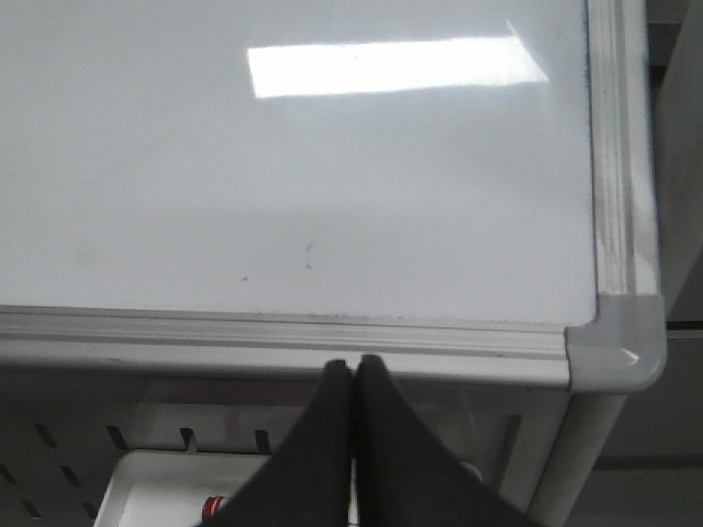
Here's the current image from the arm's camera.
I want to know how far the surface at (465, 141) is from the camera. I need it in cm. Approximately 19.2 centimetres.
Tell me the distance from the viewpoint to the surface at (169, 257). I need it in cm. Approximately 18.7 centimetres.
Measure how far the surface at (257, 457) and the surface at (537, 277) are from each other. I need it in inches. Approximately 8.0 inches.
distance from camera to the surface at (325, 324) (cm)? Approximately 18.0 centimetres.
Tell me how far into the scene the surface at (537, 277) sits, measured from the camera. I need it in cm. Approximately 18.3 centimetres.
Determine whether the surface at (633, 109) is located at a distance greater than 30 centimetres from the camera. No.
